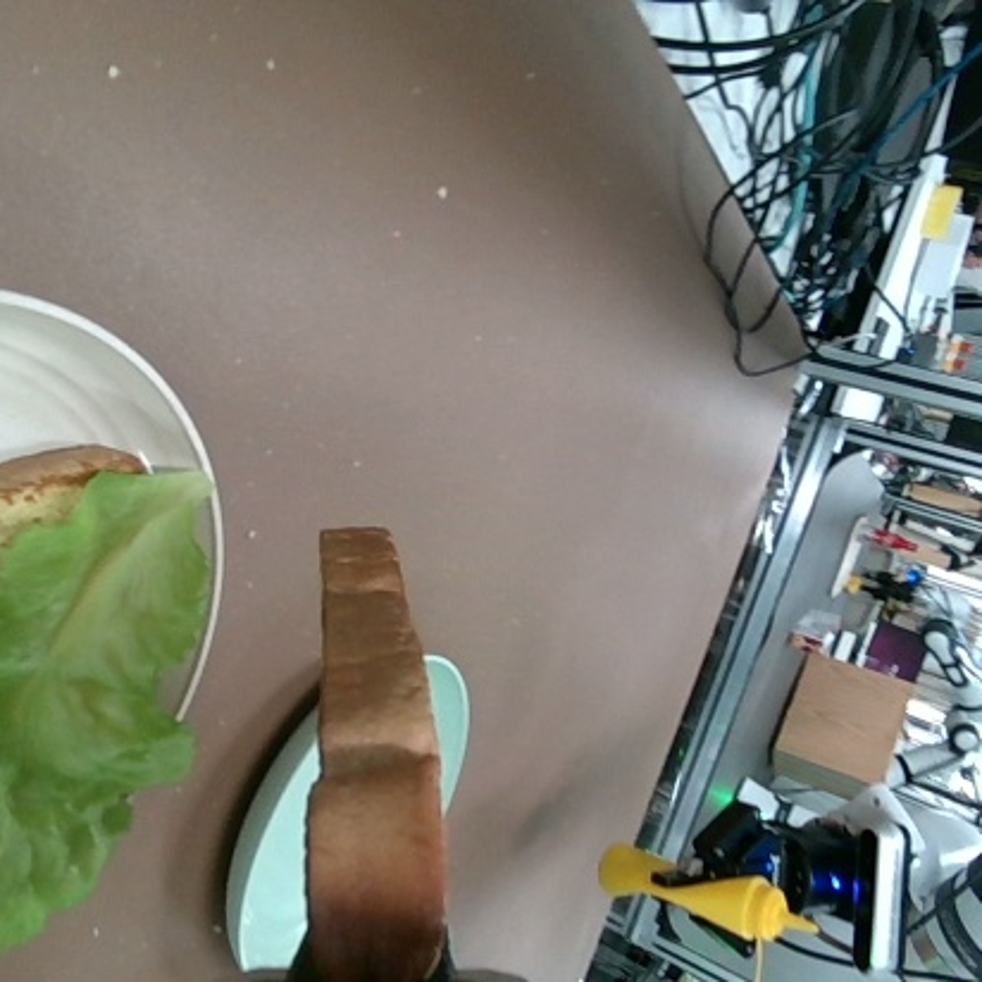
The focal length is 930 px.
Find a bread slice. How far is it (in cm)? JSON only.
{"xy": [375, 880], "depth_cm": 11.5}
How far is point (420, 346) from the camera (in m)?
0.444
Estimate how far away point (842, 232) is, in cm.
105.3
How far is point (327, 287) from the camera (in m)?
0.370
